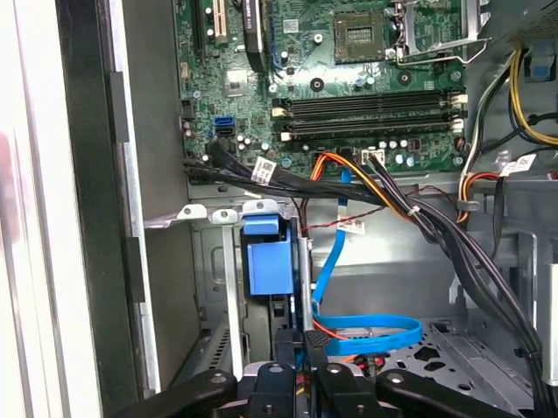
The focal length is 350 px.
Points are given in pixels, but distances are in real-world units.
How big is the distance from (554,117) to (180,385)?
367mm

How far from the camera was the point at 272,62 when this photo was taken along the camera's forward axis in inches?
11.81

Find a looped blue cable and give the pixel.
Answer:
(375, 336)

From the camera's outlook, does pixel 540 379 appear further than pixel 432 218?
No

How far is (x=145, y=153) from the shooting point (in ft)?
0.733

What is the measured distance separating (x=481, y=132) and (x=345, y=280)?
0.586ft

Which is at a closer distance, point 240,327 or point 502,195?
point 240,327

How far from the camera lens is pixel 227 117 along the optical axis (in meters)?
0.304

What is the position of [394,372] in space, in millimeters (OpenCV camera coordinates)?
(37, 53, 111)

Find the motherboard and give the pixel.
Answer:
[331, 78]

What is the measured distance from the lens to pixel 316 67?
0.305 m

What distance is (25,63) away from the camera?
1.093 feet

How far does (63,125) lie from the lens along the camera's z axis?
0.335 meters

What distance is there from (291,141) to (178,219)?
16.0cm

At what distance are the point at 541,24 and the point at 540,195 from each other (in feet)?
0.400

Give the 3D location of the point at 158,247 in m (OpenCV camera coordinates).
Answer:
(-0.084, 0.027, 0.242)

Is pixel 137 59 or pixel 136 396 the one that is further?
pixel 137 59

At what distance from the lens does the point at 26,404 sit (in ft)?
1.177

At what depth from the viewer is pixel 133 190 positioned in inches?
6.43
